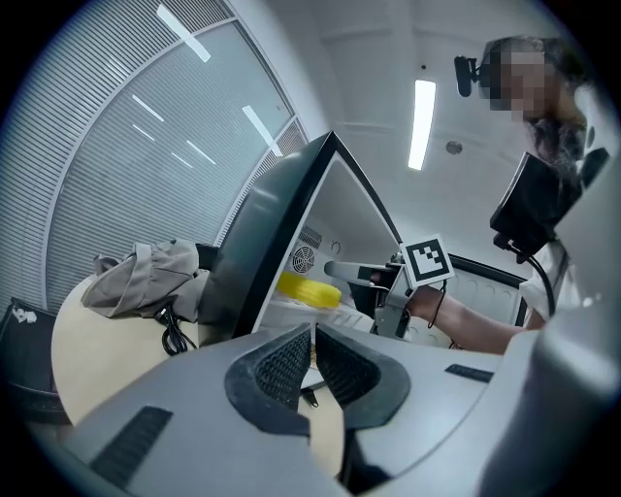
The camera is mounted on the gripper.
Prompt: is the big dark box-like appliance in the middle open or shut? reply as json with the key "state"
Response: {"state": "open"}

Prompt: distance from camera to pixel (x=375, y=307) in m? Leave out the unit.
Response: 0.21

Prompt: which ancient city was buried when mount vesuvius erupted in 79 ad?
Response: pompeii (herculaneum was buried too)

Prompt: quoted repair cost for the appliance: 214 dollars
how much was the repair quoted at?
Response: the repair was quoted at 214 dollars.

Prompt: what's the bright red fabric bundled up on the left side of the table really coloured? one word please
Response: grey

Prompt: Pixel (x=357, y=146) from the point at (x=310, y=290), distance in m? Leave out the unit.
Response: 3.00

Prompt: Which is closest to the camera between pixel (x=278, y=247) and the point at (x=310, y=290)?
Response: pixel (x=278, y=247)

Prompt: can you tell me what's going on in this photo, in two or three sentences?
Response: it's a fisheye view over a gripper with two dark textured jaws, in a room with strip lights on the ceiling. a boxy appliance with something yellow inside sits on a pale table, next to a crumpled piece of fabric. a person on the right with a device strapped to their head is reaching in, with a black and white square marker near their hand.

